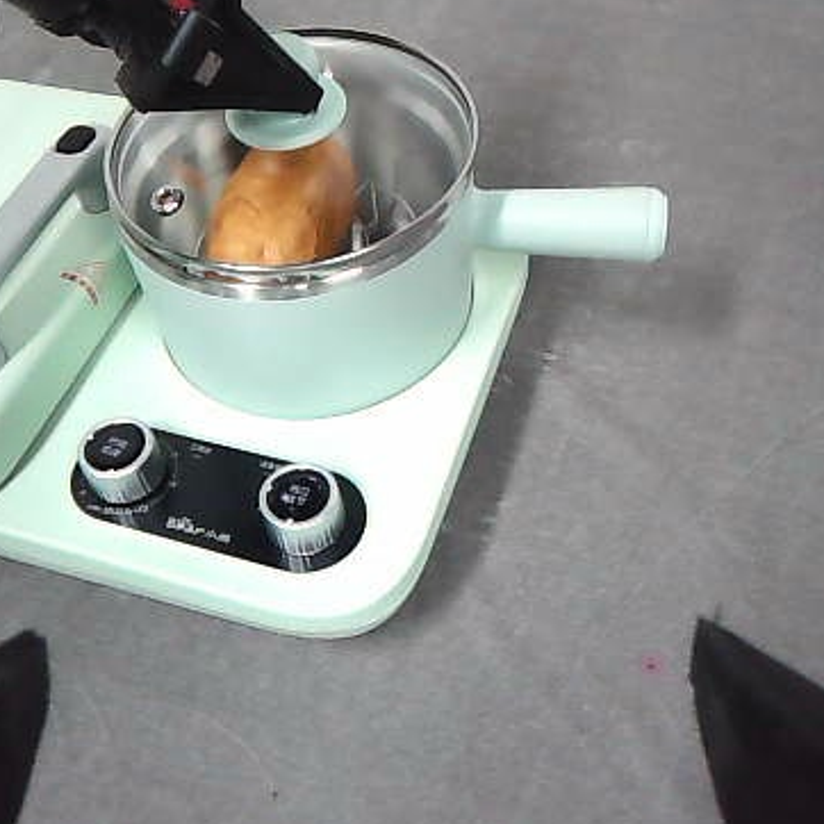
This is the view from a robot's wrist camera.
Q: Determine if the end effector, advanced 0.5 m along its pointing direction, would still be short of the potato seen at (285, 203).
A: no
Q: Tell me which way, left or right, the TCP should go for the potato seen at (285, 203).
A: left
